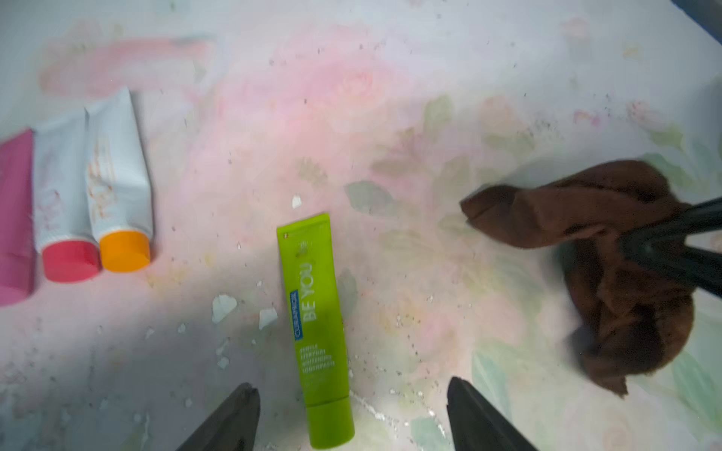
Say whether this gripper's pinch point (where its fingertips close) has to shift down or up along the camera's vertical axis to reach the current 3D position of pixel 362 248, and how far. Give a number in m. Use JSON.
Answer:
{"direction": "up", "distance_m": 0.042}

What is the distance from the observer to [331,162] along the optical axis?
23.4 cm

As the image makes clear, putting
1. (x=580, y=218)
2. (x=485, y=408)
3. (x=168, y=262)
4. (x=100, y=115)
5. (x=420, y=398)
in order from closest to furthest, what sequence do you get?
(x=485, y=408), (x=580, y=218), (x=420, y=398), (x=168, y=262), (x=100, y=115)

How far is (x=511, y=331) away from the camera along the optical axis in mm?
194

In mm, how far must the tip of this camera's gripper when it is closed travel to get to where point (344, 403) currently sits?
86

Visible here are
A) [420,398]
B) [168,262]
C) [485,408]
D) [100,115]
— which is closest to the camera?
[485,408]

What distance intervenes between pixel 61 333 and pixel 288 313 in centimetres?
16.2

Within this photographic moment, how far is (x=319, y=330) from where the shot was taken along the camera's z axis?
17.3 cm

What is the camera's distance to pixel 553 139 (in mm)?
253

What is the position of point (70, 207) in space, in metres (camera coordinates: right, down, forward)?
(-0.213, -0.022, 0.189)

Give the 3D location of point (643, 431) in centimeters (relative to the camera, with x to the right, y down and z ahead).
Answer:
(20.6, 12.8, 17.8)

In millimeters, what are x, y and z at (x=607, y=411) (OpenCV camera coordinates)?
(183, 116, 181)

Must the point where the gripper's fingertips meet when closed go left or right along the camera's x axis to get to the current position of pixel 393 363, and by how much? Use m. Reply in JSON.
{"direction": "right", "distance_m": 0.028}

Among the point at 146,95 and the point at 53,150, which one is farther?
the point at 146,95

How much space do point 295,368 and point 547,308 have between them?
0.200 meters

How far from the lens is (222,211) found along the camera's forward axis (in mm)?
215

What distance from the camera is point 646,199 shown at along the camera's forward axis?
0.146m

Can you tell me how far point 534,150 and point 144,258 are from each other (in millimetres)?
349

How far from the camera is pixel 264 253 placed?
8.09 inches

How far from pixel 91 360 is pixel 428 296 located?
0.248 meters

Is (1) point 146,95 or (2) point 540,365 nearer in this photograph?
(2) point 540,365

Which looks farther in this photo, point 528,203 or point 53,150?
point 53,150

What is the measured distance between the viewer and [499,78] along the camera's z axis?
0.275m

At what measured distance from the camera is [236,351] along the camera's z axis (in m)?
0.183

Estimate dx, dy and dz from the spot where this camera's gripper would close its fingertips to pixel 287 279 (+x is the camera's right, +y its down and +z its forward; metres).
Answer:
(-0.050, -0.022, 0.094)

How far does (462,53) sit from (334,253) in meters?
0.260

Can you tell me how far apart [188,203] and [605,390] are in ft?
1.161
